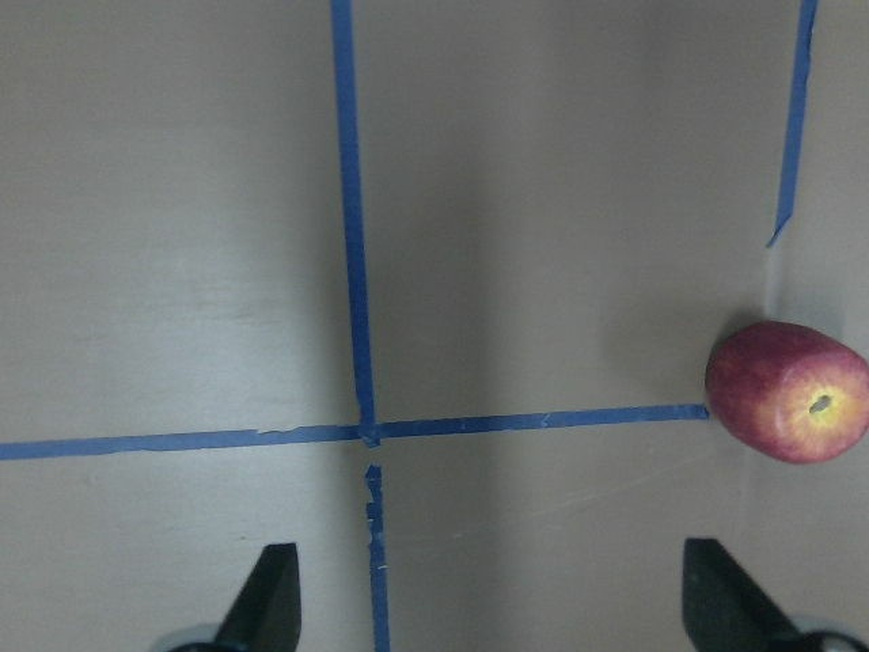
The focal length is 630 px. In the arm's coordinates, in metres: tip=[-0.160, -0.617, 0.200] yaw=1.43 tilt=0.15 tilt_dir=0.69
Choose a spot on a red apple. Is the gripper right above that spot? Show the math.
Red apple: pixel (785, 386)
Spot straight below the gripper: (423, 356)
Gap right in the image ≈ 0.179 m
Gap up in the image ≈ -0.009 m
Image right, in the arm's axes = (cos(yaw), sin(yaw)) = (cos(1.43), sin(1.43)) = (0.140, 0.990)
Image up, in the arm's axes = (-sin(yaw), cos(yaw)) = (-0.990, 0.140)
Move = gap right · image right + gap up · image up = 0.179 · (0.140, 0.990) + (-0.009) · (-0.990, 0.140) = (0.034, 0.176) m
Goal = tip + move = (-0.160, -0.617) + (0.034, 0.176) = (-0.126, -0.441) m
Distance to move = √(0.034² + 0.176²) = 0.179 m
Lined up (within 0.02 m)? 0.179 ≥ 0.02, so no
